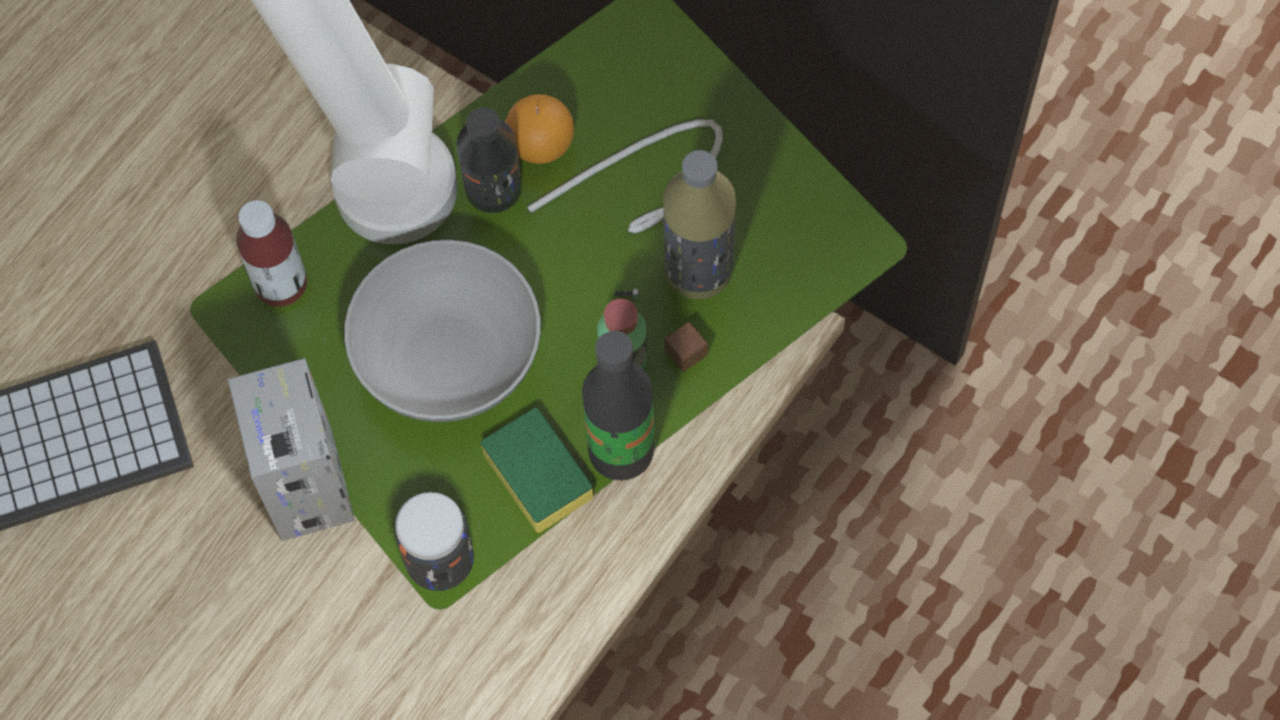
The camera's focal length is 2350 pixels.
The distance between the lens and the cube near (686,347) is 2.14 m.
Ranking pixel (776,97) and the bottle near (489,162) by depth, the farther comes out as pixel (776,97).
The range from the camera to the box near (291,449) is 1.96 m.
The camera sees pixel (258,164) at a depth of 2.26 m.
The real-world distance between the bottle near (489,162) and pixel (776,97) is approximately 0.57 m.
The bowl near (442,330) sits 2.18 m from the camera.
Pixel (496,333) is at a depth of 2.18 m.
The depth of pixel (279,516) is 2.05 m.
